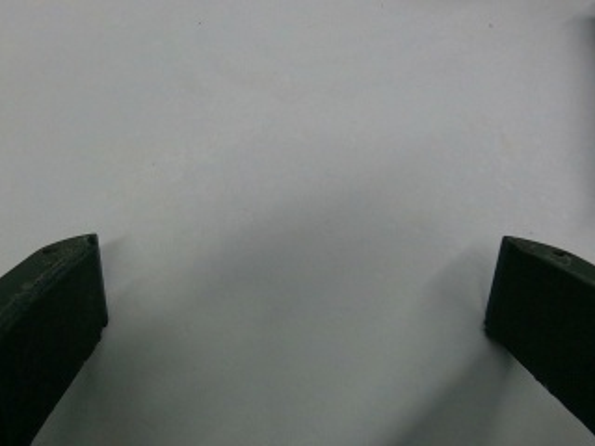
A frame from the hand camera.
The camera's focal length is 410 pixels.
Prompt: Between the surface at column 542, row 257 and the surface at column 125, row 287, what's closest to the camera?
Response: surface at column 542, row 257

Prompt: Please compare the surface at column 436, row 38 and the surface at column 523, row 361 and say which is nearer to the camera.
Response: surface at column 523, row 361

Prompt: Give the depth of the surface at column 556, row 84 relative to the camera. [inches] Round it. Number only.
Response: 6

Prompt: Has the surface at column 277, row 426 got more than 5 inches of space between it and the camera?
Response: No

Prompt: i need the depth for the surface at column 186, row 67
[inches] Round it. Number only.
Response: 5

